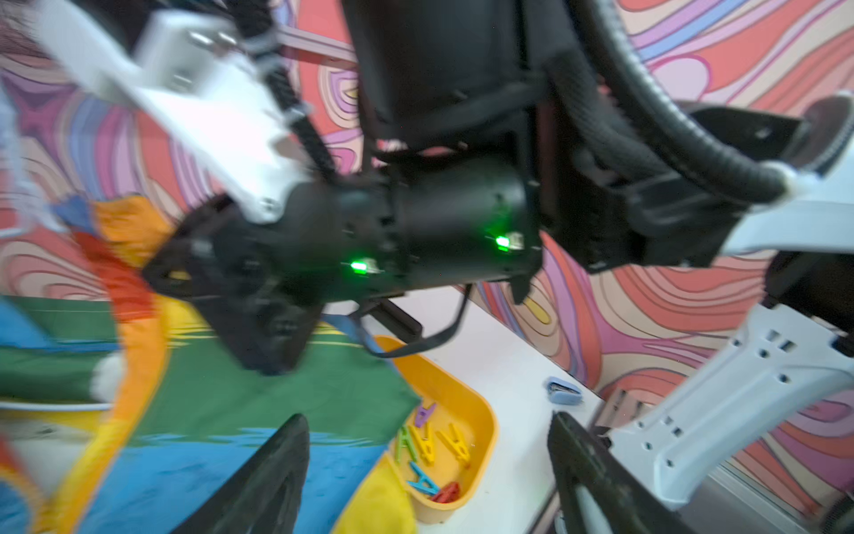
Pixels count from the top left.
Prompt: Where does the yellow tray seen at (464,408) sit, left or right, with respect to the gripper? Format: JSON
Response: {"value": "right"}

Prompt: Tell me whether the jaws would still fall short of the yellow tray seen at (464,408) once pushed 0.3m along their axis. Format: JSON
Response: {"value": false}

